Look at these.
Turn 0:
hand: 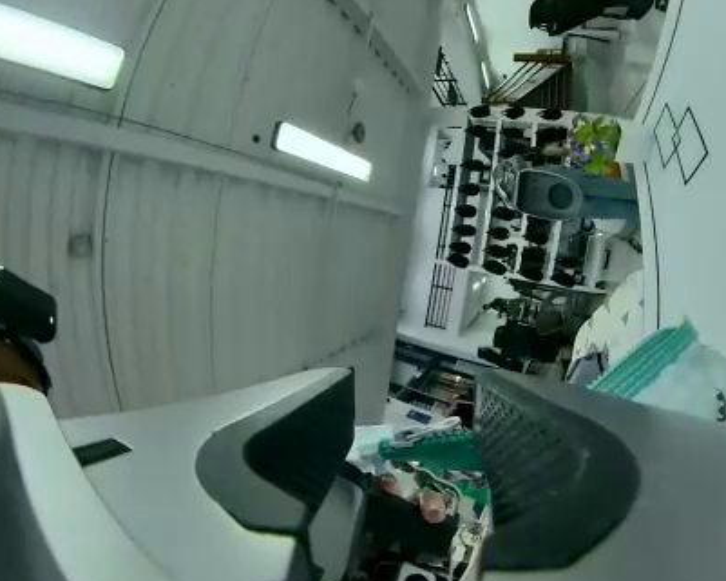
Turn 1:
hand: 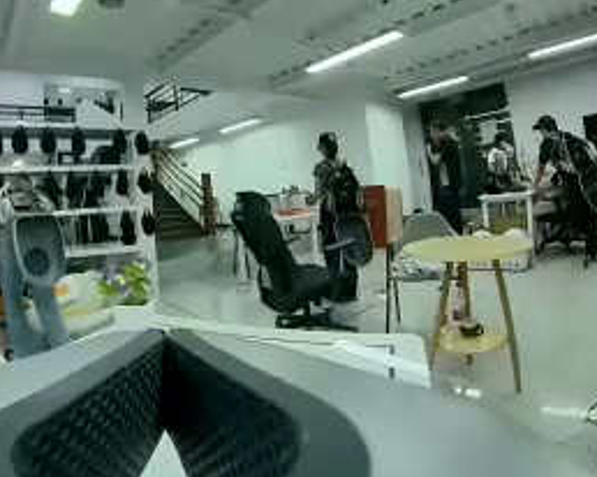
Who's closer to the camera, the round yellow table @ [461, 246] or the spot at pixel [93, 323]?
round yellow table @ [461, 246]
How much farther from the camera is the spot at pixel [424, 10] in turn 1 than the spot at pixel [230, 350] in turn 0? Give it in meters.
1.30
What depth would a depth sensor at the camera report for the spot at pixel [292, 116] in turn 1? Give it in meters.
4.80
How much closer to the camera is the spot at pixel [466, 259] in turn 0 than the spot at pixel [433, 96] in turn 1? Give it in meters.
2.35
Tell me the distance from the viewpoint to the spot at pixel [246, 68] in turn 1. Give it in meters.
4.32
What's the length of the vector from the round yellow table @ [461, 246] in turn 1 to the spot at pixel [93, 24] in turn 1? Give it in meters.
3.39
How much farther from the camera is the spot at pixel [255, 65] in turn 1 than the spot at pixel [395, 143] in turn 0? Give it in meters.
0.98
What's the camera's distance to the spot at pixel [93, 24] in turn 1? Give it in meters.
2.46
